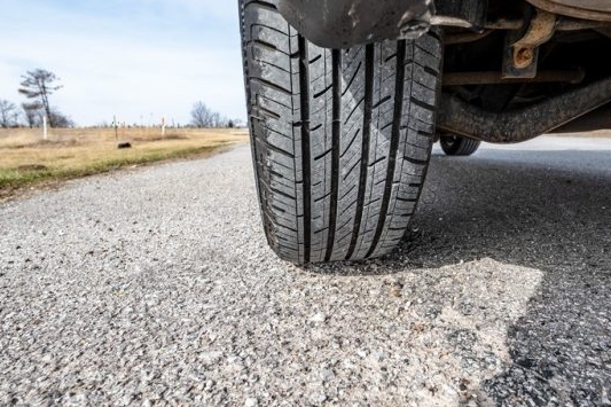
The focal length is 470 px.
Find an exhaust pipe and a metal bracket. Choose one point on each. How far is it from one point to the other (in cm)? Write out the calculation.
Exhaust pipe: at (592, 99), depth ≈ 70.6 cm
Metal bracket: at (526, 46), depth ≈ 56.3 cm
Gap in the image plane ≈ 15.8 cm
Depth gap = 70.6 - 56.3 = 14.3 cm
Total distance = sqrt(gap in the image plane^2 + depth gap^2) = sqrt(15.8^2 + 14.3^2) = 21.3 cm
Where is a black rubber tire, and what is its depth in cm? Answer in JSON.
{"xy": [335, 134], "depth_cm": 58.5}
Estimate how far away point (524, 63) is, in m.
0.590
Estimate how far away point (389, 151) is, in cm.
61.0
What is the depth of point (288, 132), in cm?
57.2
